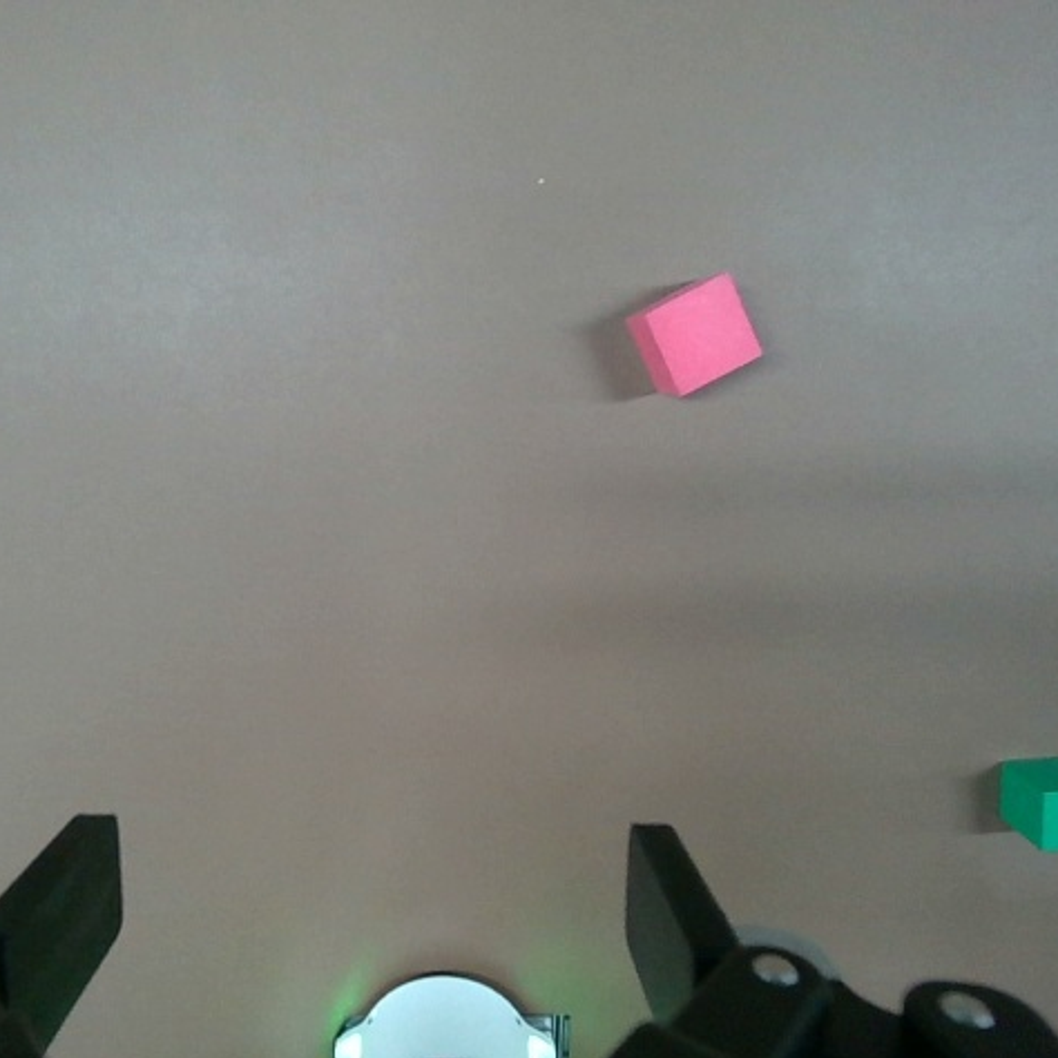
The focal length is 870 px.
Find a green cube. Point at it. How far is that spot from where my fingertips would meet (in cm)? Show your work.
Where the fingertips would meet: at (374, 872), depth ≈ 16.4 cm
Green cube: at (1054, 802), depth ≈ 63.7 cm
Forward = object depth − fingertip depth = 63.7 − 16.4 = 47.3 cm
Right of the fingertips ≈ 47.6 cm
Down from the fingertips ≈ 12.9 cm
Distance = √(forward² + right² + down²) = √(47.3² + 47.6² + 12.9²) = 68.3 cm
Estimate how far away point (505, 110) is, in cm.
58.9
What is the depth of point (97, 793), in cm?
70.1
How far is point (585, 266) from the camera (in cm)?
60.9
